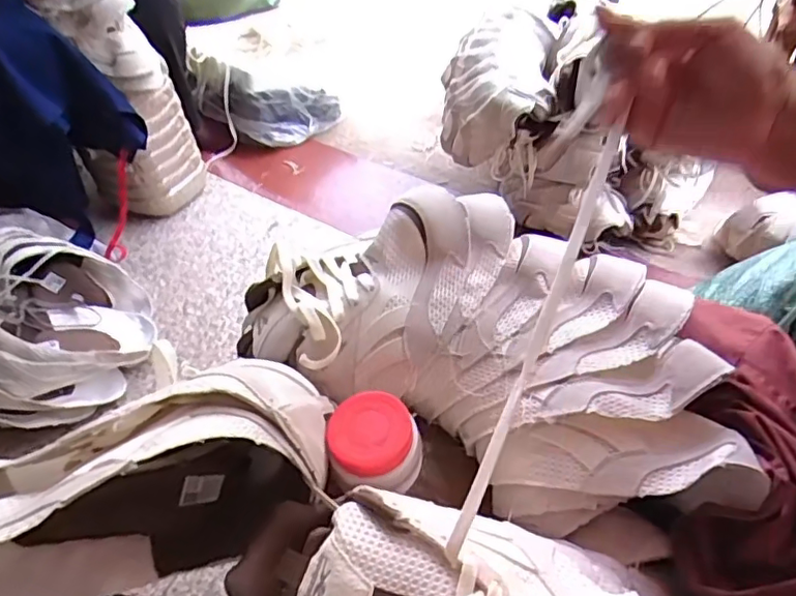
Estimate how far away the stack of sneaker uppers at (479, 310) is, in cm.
44.5
